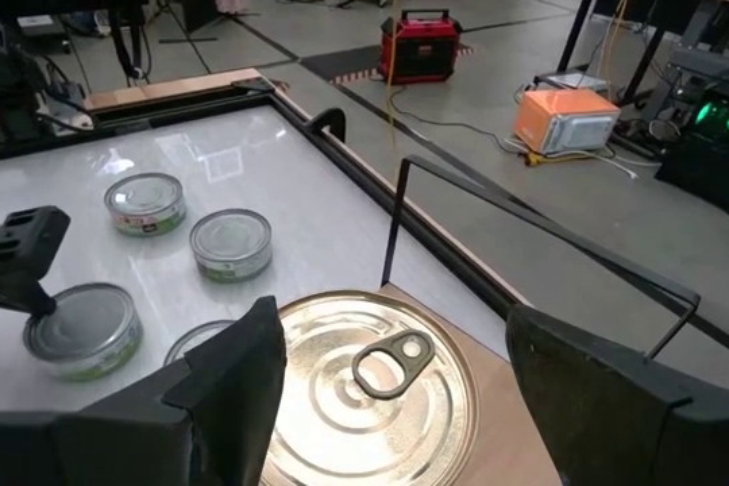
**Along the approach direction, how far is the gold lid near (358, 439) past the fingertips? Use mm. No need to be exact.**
9 millimetres

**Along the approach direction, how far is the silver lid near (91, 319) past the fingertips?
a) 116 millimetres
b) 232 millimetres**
b)

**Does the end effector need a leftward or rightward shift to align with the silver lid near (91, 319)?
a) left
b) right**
a)

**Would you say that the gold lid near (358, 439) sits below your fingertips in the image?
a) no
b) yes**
b)

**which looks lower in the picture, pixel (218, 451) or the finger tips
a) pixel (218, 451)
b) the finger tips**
a)

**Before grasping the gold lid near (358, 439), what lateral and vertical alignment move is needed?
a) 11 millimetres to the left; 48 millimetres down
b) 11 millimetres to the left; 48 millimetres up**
a)

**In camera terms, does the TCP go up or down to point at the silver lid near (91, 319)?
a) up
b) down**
b)

